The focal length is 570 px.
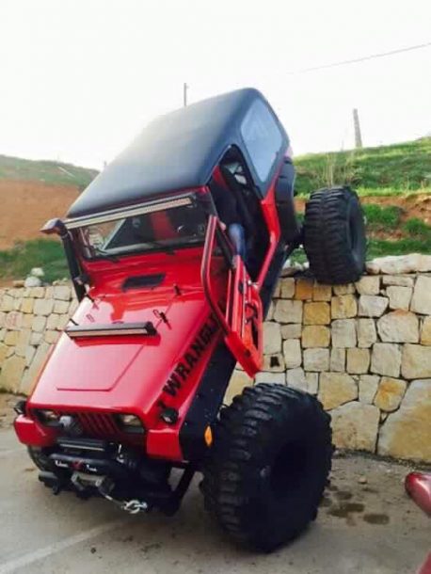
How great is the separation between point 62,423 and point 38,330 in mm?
5863

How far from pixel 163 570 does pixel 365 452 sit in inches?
105

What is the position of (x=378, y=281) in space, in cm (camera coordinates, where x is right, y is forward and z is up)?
(166, 583, 5)

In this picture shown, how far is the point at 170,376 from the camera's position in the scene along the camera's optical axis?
3762 mm

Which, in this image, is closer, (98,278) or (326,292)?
(98,278)

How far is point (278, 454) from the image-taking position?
3791mm

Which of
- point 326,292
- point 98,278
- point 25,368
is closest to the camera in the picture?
point 98,278

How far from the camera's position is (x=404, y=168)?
12.7 metres

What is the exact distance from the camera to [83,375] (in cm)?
405

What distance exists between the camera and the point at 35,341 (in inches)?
371

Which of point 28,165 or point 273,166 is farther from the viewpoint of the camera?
point 28,165

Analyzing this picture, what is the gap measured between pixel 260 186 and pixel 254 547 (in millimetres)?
2881

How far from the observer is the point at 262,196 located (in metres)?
5.01

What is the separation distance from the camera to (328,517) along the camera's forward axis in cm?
428

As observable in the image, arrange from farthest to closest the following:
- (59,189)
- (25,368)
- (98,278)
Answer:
(59,189) → (25,368) → (98,278)

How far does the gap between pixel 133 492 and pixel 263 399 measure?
3.39 feet

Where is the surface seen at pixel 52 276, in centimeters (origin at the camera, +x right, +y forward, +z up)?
(-320, 1125, 21)

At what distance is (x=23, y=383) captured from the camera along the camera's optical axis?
30.8ft

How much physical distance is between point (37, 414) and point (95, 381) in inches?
23.0

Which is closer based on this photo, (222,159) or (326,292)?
(222,159)

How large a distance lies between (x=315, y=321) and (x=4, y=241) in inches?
443

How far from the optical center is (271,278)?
523cm

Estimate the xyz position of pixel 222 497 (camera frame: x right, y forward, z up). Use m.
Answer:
(0.04, 3.53, -1.29)
